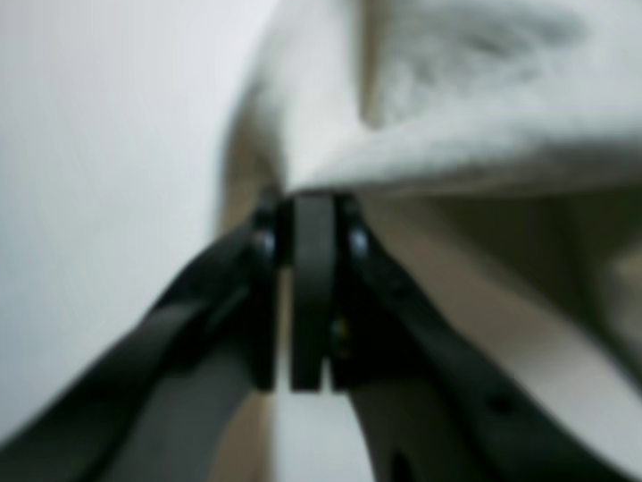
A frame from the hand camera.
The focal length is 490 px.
Q1. Less than 10 in between the lens and point column 137, row 2? Yes or no?
A1. Yes.

Q2. Compute the depth of point column 429, row 467 in camera coordinates. Use inches.
A2. The camera is 2.7 in from point column 429, row 467.

Q3. In three-dimensional space, how far apart are point column 101, row 292 and point column 70, row 56 in inches?
A3. Around 2.8 in.

